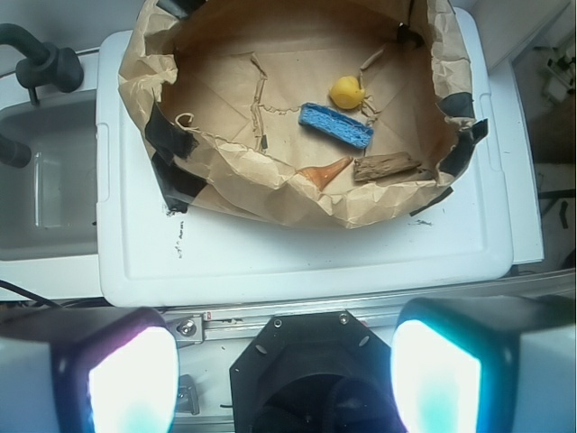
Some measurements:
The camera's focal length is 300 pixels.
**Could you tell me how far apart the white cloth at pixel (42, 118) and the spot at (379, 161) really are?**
White cloth not found.

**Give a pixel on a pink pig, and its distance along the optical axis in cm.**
Not in the image.

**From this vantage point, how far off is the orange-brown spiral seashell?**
~26.8 centimeters.

